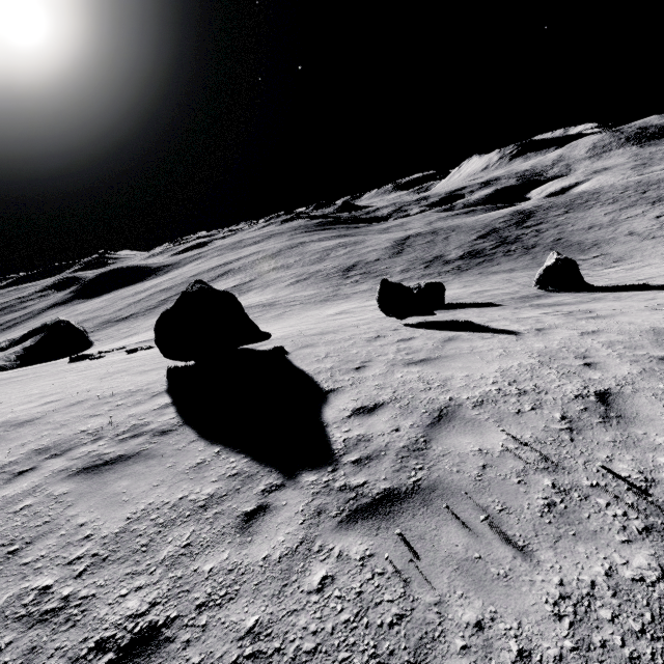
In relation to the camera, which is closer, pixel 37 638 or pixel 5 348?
pixel 37 638

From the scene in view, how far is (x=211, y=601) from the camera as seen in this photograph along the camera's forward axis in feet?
8.86

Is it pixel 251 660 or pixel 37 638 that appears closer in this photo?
pixel 251 660

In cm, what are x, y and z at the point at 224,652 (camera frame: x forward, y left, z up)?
(233, 75, -225)

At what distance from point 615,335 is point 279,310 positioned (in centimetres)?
2332

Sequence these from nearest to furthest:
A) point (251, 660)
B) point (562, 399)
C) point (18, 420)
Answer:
point (251, 660), point (562, 399), point (18, 420)

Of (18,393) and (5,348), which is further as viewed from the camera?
(5,348)

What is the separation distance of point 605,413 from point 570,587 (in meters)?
2.65

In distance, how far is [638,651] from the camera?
79.7 inches

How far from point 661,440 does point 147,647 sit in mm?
5237

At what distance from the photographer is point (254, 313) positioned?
93.4 feet

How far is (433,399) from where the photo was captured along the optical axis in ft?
17.1

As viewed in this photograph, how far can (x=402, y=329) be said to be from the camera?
35.9 ft

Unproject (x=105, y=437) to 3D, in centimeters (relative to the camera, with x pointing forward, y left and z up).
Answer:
(578, 394, -183)

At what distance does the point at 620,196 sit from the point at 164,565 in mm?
66089

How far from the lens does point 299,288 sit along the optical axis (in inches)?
1583

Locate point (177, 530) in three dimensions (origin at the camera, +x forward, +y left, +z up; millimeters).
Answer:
(3488, 1619, -2088)

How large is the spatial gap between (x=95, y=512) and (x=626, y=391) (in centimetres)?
707

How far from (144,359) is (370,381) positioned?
33.1ft

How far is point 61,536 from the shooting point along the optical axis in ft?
11.9

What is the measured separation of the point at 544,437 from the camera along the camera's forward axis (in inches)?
156

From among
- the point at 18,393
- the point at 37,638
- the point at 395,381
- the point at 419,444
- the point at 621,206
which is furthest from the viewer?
the point at 621,206

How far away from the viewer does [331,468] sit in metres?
4.04
